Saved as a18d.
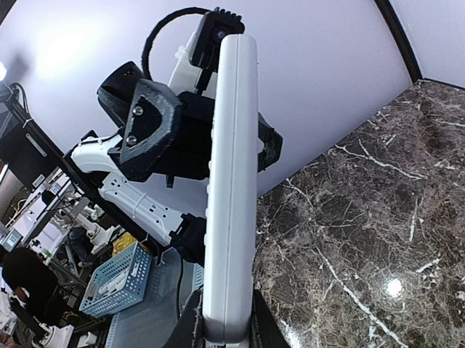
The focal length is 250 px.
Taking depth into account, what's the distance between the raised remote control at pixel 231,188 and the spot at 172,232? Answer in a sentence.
That's roughly 43 centimeters.

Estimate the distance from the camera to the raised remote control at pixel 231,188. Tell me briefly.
Roughly 8 centimeters from the viewpoint.

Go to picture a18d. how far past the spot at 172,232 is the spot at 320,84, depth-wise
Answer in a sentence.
The spot at 320,84 is 11 centimeters farther back.

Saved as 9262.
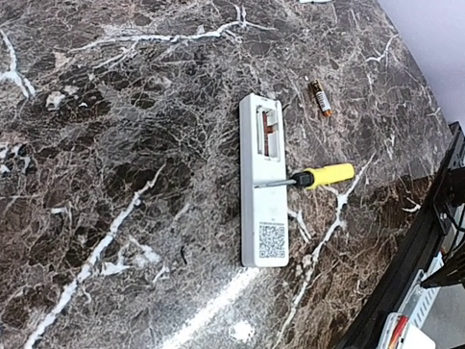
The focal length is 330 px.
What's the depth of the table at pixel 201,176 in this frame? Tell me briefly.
Close to 26 centimeters.

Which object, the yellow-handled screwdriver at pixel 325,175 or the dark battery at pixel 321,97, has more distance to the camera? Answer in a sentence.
The dark battery is more distant.

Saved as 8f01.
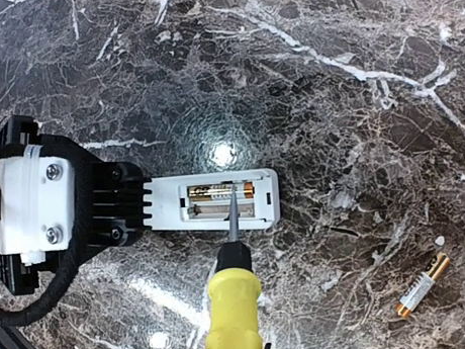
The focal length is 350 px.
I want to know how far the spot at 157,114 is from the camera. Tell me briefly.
About 27 centimeters from the camera.

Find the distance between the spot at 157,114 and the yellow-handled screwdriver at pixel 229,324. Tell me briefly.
roughly 20 centimeters

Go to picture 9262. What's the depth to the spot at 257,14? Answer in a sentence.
The depth is 35 centimeters.

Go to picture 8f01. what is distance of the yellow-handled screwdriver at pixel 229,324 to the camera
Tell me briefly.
Looks like 10 centimeters.

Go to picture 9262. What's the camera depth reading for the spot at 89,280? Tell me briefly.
Somewhere near 20 centimeters.

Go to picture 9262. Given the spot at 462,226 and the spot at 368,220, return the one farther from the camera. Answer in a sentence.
The spot at 462,226 is farther.

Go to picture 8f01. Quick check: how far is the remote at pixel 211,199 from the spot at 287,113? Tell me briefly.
About 8 centimeters apart.

